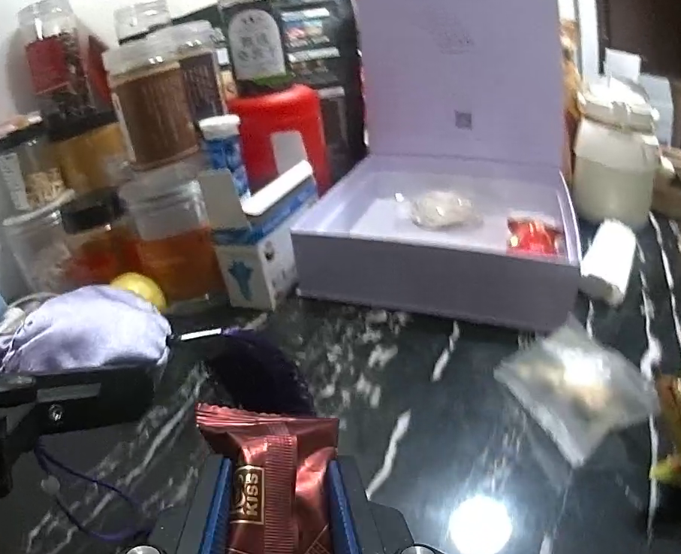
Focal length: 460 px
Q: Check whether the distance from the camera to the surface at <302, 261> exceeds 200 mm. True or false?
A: True
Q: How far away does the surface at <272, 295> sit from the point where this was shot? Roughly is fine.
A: 364 mm
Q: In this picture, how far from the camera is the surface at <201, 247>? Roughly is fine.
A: 352 mm
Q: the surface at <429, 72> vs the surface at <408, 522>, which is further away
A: The surface at <429, 72>
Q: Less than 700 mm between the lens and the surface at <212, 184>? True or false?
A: True
